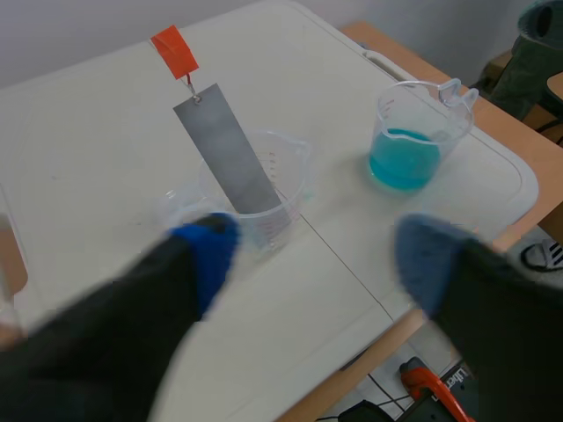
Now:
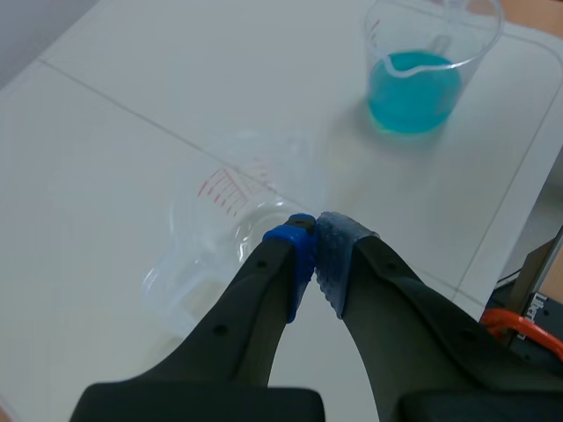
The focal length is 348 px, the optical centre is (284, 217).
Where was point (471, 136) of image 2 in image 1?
[435, 206]
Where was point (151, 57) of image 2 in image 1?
[228, 69]
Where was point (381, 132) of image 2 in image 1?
[372, 179]
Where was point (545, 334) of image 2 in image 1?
[456, 405]
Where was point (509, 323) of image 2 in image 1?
[428, 383]
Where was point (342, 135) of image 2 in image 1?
[343, 171]
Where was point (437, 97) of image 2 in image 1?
[417, 165]
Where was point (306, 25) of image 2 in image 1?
[349, 89]
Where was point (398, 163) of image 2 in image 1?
[375, 204]
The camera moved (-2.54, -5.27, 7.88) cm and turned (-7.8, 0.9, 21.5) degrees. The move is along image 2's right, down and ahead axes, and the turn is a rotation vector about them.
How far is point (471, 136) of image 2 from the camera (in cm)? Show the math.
Same point in image 1: (435, 206)
Lens distortion: small
Corrected for the turn = (435, 206) rotated by (7.8, -0.9, -21.5) degrees = (409, 104)
Disparity in x = 409 - 471 = -62 px
Pixels from centre = 409 - 284 = 125 px
Depth = (focal length × move right - pixels from centre × move ahead) / disparity = (348 × (-2.54) - 125 × 7.88) / (-62) = (-883.92 - 985) / (-62) = -1868.92 / (-62) = 30.1 cm
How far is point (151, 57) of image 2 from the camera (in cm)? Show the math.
Same point in image 1: (228, 69)
Lens distortion: small
Corrected for the turn = (228, 69) rotated by (7.8, -0.9, -21.5) degrees = (156, 45)
Disparity in y = 45 - 57 = -12 px
Pixels from centre = 45 - 217 = -172 px
Depth = (focal length × move down - pixels from centre × move ahead) / disparity = (348 × (-5.27) - (-172) × 7.88) / (-12) = (-1833.96 - (-1355.36)) / (-12) = -478.6 / (-12) = 39.9 cm
